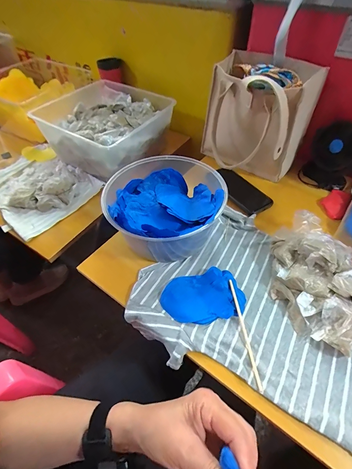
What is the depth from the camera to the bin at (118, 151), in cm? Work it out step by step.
Edge pixels: (61, 160), (173, 99)
Physical size across the line of sight ≈ 37.1 cm
Size in the image = √((173 - 61)² + (160 - 99)²) = 128 px
Focal length ≈ 260 px
Distance from the camera = focal length × physical size / size in the image = 260 × 37.1 / 128 = 75.4 cm
